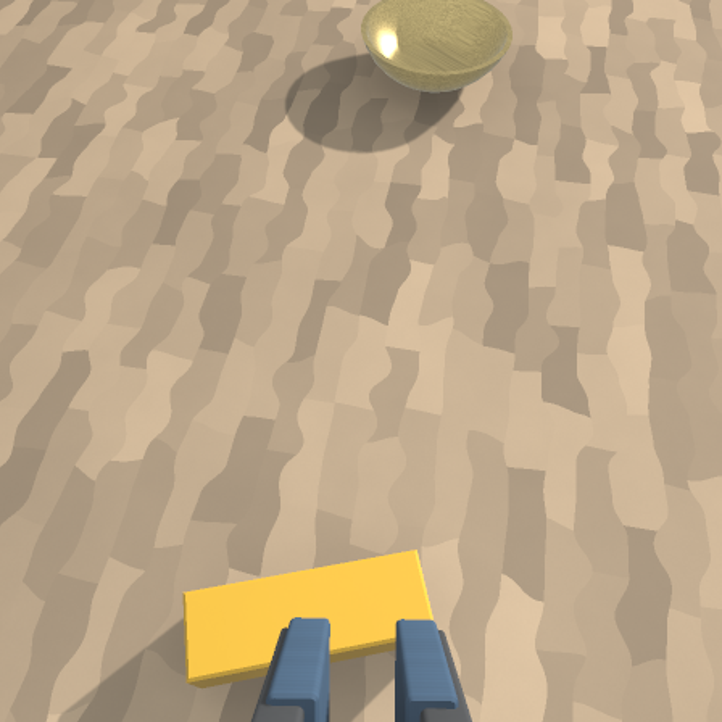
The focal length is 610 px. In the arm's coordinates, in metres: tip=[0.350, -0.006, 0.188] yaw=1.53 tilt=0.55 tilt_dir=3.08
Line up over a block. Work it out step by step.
Block: at (260, 608)
Where the gripper would land: (357, 712)
Offset right in the picture ≈ -0.030 m
Offset up in the picture ≈ 0.027 m
Picture right, in the arm's axes = (cos(yaw), sin(yaw)) = (cos(1.53), sin(1.53)) = (0.041, 0.999)
Picture up, in the arm's axes = (-sin(yaw), cos(yaw)) = (-0.999, 0.041)
Move = offset right · picture right + offset up · picture up = -0.030 · (0.041, 0.999) + 0.027 · (-0.999, 0.041) = (-0.028, -0.029) m
New position = tip + move = (0.350, -0.006) + (-0.028, -0.029) = (0.322, -0.035) m
Length of the move = √((-0.028)² + (-0.029)²) = 0.040 m
Lined up before moving (within 0.02 m)? 0.040 ≥ 0.02, so no
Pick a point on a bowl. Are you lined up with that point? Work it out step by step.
Bowl: at (435, 41)
Where the gripper would land: (357, 712)
Offset right in the picture ≈ 0.043 m
Offset up in the picture ≈ 0.363 m
Picture right, in the arm's axes = (cos(yaw), sin(yaw)) = (cos(1.53), sin(1.53)) = (0.041, 0.999)
Picture up, in the arm's axes = (-sin(yaw), cos(yaw)) = (-0.999, 0.041)
Move = offset right · picture right + offset up · picture up = 0.043 · (0.041, 0.999) + 0.363 · (-0.999, 0.041) = (-0.361, 0.058) m
New position = tip + move = (0.350, -0.006) + (-0.361, 0.058) = (-0.011, 0.052) m
Length of the move = √((-0.361)² + 0.058²) = 0.366 m
Lined up (within 0.02 m)? 0.366 ≥ 0.02, so no
